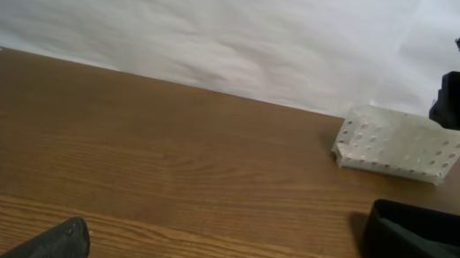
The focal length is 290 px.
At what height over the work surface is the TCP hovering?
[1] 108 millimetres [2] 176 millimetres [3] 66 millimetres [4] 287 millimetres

2

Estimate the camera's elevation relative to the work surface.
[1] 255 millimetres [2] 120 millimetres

1

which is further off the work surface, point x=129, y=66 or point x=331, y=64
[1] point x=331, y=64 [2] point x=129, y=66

1

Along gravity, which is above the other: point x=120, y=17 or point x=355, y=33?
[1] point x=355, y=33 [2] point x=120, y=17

1

